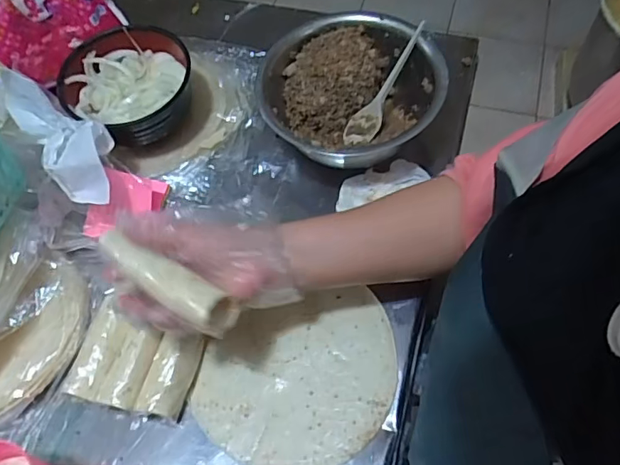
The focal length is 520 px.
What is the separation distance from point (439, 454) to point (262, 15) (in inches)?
23.91

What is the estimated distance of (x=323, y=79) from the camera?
22.74 inches

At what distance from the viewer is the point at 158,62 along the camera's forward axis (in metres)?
0.606

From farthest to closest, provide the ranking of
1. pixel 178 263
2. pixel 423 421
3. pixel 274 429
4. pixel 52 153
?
pixel 52 153 > pixel 274 429 > pixel 178 263 > pixel 423 421

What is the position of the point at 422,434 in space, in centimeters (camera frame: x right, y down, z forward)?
(7.6, 13.6, 35.1)

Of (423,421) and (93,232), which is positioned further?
(93,232)

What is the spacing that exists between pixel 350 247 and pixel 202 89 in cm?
32.9

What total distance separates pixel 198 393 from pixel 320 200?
234mm

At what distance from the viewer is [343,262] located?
43.2 cm

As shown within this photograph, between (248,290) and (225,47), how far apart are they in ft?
1.214

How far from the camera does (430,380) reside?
1.197 ft

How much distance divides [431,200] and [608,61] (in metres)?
1.009

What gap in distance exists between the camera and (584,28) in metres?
1.642

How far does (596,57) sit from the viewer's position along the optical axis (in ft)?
3.892

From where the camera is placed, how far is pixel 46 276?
505 mm

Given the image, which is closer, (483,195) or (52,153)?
(483,195)

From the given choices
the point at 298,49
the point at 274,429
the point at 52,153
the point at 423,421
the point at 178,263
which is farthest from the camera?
the point at 298,49

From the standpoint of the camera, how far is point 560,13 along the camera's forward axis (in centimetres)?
166.2

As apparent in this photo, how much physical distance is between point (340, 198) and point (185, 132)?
202mm

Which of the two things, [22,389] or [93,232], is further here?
[93,232]

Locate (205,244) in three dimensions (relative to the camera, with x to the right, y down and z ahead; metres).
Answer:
(-0.083, 0.010, 0.411)

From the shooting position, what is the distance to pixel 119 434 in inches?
18.37

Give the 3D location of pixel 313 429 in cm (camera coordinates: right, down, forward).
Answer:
(0.3, 17.1, 45.1)
